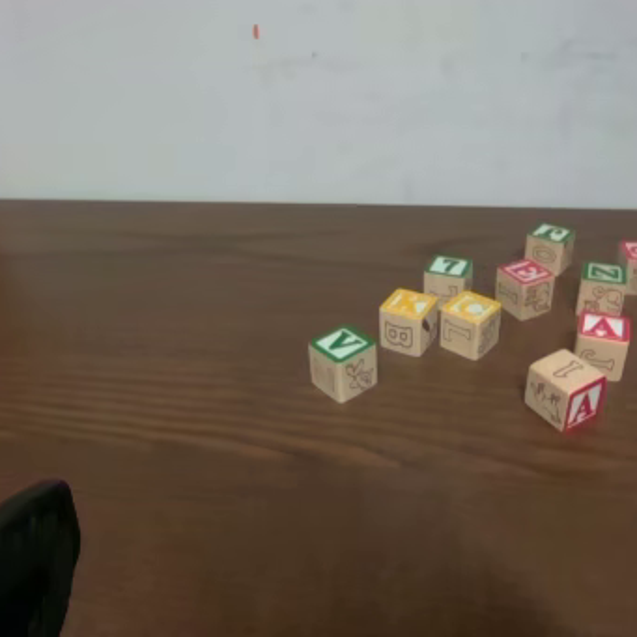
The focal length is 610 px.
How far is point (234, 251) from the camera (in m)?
0.544
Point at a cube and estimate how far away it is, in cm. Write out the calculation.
Pixel: (342, 355)
Edges: (313, 378), (375, 348)
Apparent span = √((375 - 313)² + (378 - 348)²) = 69 px
Real span ≈ 4.2 cm
Depth = focal length · real span / apparent span = 610 · 4.2 / 69 = 37.1 cm
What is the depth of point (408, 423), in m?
0.348
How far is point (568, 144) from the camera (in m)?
0.570
